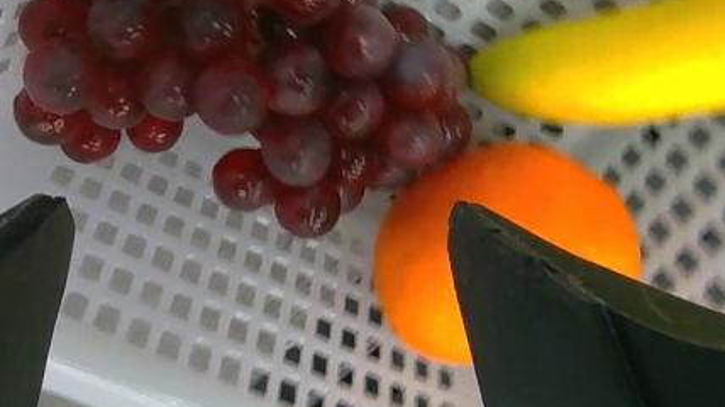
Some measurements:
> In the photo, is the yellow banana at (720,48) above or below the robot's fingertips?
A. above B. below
A
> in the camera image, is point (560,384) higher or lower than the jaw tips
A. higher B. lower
B
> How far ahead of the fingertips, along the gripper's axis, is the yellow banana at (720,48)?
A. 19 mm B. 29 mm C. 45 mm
C
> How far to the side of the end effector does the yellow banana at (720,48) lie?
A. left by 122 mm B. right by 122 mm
B
